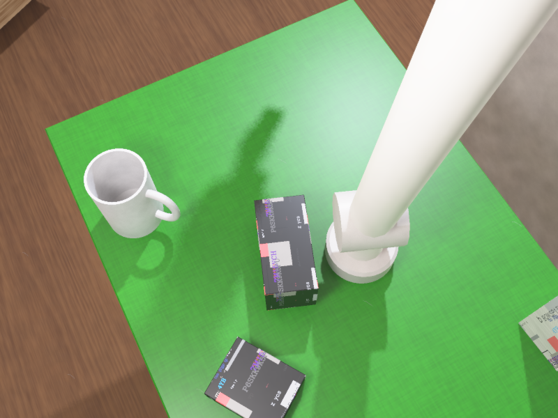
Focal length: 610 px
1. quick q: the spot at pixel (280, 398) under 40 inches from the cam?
yep
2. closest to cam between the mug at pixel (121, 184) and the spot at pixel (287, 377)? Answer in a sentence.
Of the mug at pixel (121, 184) and the spot at pixel (287, 377), the shallower in depth is the spot at pixel (287, 377).
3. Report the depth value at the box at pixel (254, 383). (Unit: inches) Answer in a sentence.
Relative to the camera, the box at pixel (254, 383) sits at a depth of 27.2 inches.
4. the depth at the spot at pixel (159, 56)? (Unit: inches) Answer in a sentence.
The camera's distance to the spot at pixel (159, 56) comes out to 68.0 inches.
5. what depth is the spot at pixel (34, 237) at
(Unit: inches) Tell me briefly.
The spot at pixel (34, 237) sits 59.2 inches from the camera.
